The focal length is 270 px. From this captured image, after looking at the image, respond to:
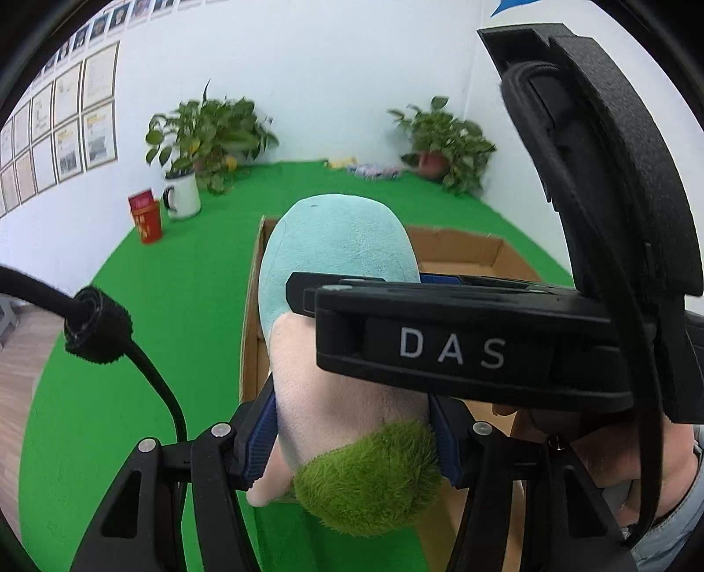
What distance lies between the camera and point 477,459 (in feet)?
0.224

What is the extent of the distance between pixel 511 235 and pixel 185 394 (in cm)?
96.5

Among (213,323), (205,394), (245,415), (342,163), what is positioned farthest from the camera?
(342,163)

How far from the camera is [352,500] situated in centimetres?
8.0

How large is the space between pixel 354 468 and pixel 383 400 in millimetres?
28

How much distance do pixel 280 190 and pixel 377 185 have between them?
352mm

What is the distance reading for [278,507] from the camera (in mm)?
190

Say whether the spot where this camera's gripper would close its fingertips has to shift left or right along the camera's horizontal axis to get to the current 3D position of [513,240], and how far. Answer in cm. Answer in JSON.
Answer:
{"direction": "right", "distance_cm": 53.8}

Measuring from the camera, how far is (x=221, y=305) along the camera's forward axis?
36.9cm

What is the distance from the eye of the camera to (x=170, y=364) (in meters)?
0.280

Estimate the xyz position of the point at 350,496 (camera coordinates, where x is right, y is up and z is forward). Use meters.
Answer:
(0.000, -0.068, 0.080)

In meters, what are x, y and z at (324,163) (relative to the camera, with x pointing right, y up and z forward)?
(-0.114, 0.632, 1.082)

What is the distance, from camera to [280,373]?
0.105m

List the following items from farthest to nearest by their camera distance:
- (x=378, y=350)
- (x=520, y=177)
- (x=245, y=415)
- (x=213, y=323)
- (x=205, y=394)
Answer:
1. (x=520, y=177)
2. (x=213, y=323)
3. (x=205, y=394)
4. (x=245, y=415)
5. (x=378, y=350)

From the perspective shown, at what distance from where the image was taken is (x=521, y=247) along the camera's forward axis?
717mm

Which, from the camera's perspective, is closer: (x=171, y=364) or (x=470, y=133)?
(x=171, y=364)

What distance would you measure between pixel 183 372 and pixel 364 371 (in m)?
0.303

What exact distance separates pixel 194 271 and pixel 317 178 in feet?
2.104

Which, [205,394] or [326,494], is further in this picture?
[205,394]

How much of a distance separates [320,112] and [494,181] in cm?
80.7

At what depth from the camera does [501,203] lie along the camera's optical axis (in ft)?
3.159

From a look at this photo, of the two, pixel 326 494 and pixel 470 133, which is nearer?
pixel 326 494

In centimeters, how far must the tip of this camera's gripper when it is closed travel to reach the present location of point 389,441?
4.6

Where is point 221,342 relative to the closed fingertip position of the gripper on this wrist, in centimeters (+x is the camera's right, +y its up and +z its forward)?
(-16.4, -1.2, 18.8)

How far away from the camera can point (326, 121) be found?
959 mm

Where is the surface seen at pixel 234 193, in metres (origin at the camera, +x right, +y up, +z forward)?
(-0.359, 0.350, 0.740)

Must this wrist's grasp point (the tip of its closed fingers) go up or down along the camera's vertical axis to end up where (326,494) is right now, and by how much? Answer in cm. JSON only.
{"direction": "down", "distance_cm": 3.4}
